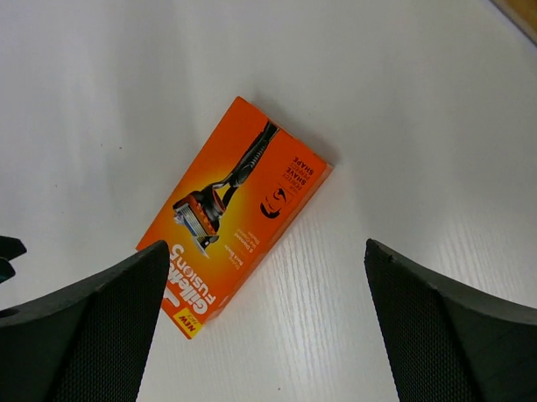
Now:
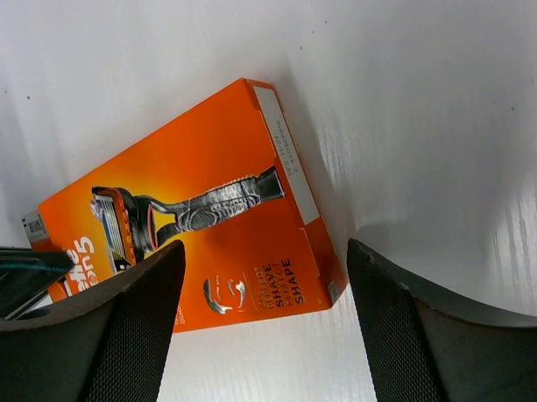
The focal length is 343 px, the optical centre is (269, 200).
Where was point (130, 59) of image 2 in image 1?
[204, 122]
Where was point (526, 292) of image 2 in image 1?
[430, 223]
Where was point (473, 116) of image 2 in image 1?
[394, 141]
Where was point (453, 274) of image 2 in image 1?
[395, 220]
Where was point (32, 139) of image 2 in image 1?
[118, 175]
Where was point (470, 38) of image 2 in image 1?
[389, 108]
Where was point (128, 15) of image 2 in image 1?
[204, 98]
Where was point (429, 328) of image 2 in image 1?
on the gripper
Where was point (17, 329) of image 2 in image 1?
on the gripper
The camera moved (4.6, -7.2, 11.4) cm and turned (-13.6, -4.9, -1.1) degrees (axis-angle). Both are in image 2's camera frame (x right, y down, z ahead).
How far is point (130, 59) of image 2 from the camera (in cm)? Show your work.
Match in image 1: (204, 122)
Lens distortion: small
Without the rotation = (204, 122) rotated by (13.6, 4.9, 1.1) degrees = (232, 30)
Parallax in x = 232 - 130 = 102 px
Pixels from centre = 232 - 269 = -37 px
Depth = (focal length * move right - pixels from centre * move ahead) / parallax = (343 * 4.6 - (-37) * 11.4) / 102 = (1577.8 - (-421.8)) / 102 = 1999.6 / 102 = 19.6 cm
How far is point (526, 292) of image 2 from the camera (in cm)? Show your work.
Match in image 1: (430, 223)
Lens distortion: small
Without the rotation = (430, 223) rotated by (13.6, 4.9, 1.1) degrees = (470, 144)
Parallax in y = 144 - 292 = -148 px
Pixels from centre = 144 - 200 = -56 px
Depth = (focal length * move down - pixels from centre * move ahead) / parallax = (343 * (-7.2) - (-56) * 11.4) / (-148) = (-2469.6 - (-638.4)) / (-148) = -1831.2 / (-148) = 12.4 cm
